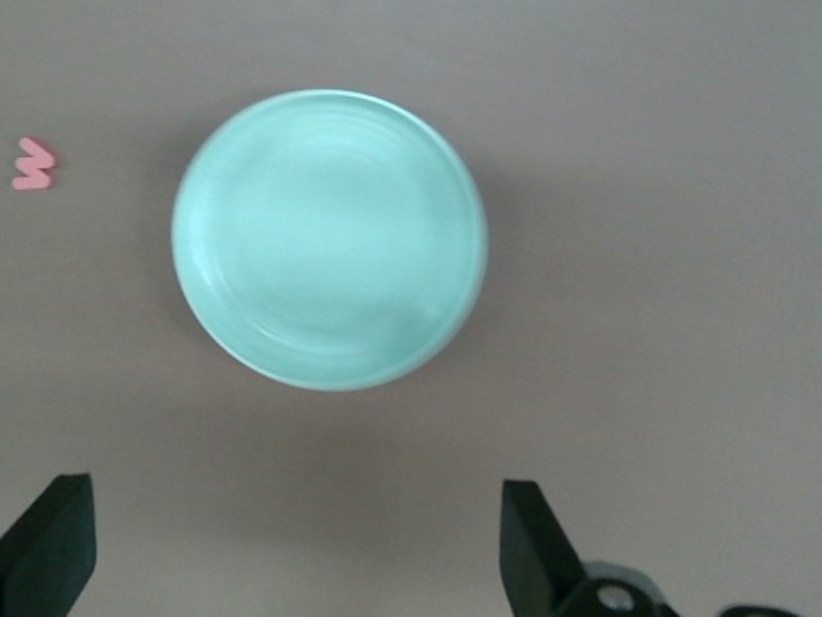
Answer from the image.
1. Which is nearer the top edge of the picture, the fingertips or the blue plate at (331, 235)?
the blue plate at (331, 235)
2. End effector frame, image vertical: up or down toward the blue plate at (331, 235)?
up
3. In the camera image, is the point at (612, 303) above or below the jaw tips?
above
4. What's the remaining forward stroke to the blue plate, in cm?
31.1 cm
